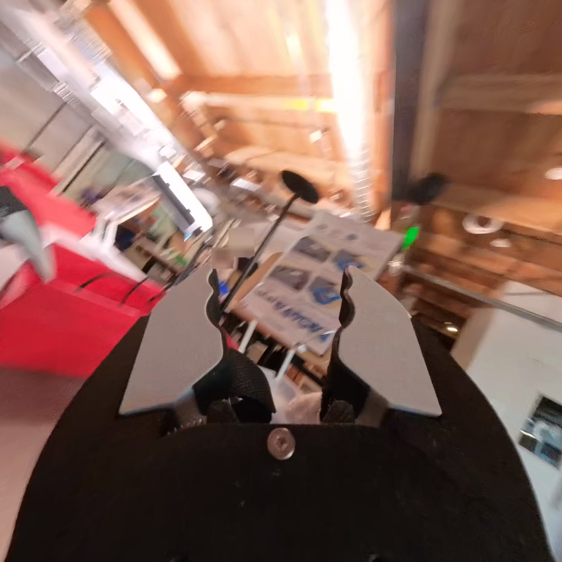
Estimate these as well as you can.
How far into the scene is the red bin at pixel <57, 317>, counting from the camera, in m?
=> 0.250 m
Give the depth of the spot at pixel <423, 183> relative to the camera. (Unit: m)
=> 2.637 m
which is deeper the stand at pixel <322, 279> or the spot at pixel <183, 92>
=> the spot at pixel <183, 92>
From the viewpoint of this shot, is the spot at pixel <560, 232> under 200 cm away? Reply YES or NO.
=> NO
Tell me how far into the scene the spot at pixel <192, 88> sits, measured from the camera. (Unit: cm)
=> 375.5 cm
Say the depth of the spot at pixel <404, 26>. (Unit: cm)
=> 124.2 cm
